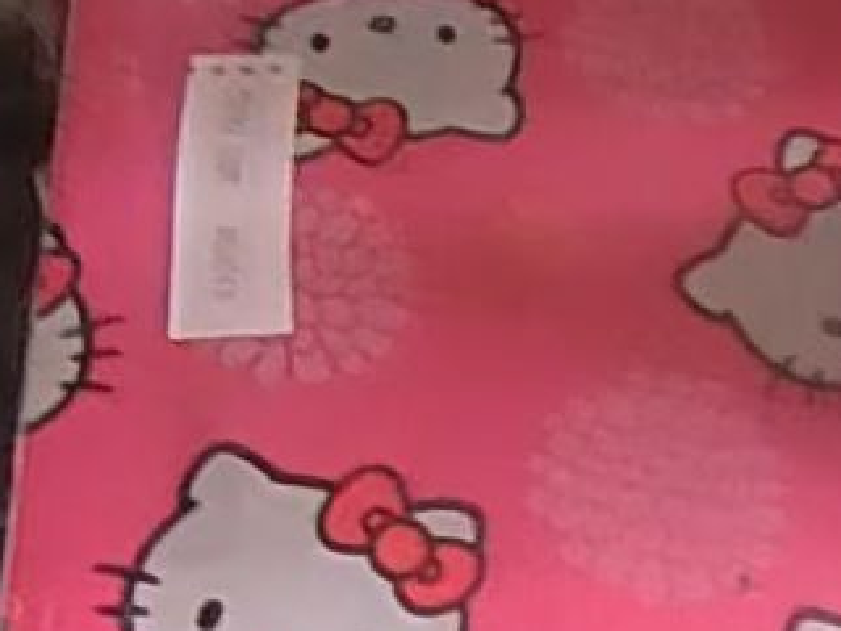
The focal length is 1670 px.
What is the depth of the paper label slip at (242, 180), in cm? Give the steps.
Endpoints: (236, 53), (229, 342)
True size ≈ 8.1 cm
Size in pixels = √((236 − 229)² + (342 − 53)²) = 289 px
Distance = focal length × true size ÷ size in pixels = 1670 × 8.1 ÷ 289 = 46.8 cm
